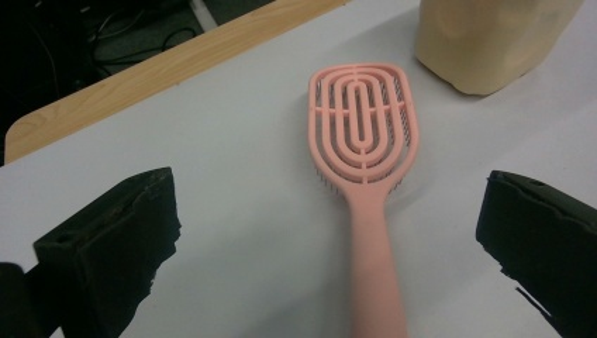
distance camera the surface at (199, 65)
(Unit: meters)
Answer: 0.353 m from the camera.
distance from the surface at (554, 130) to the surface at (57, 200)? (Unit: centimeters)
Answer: Roughly 39.5 cm.
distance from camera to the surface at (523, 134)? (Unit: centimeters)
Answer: It's about 22.2 cm away.
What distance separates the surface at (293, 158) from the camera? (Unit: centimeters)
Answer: Looks like 24.3 cm.
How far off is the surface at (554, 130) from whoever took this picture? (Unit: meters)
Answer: Approximately 0.220 m.
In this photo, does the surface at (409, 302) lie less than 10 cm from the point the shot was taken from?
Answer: No
